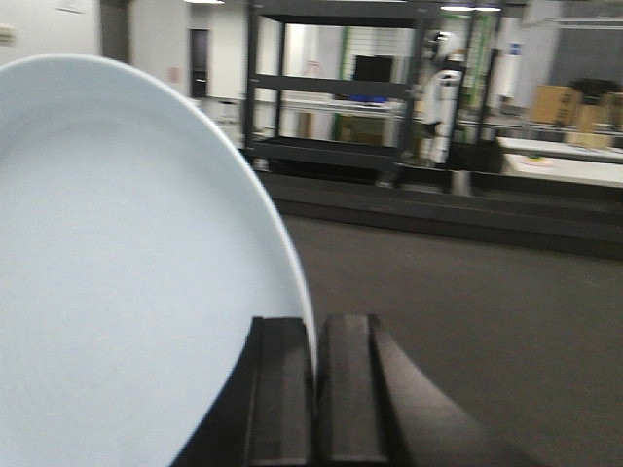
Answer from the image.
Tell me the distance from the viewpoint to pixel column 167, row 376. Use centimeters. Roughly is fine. About 16 centimeters
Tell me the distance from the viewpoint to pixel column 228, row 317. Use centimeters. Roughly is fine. About 15 centimeters
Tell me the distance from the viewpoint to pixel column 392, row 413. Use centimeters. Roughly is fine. About 8 centimeters
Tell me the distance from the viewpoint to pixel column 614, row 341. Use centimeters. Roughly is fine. About 71 centimeters
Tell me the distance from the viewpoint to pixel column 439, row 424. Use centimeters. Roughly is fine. About 7 centimeters
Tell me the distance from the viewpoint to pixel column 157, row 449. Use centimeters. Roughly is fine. About 15 centimeters
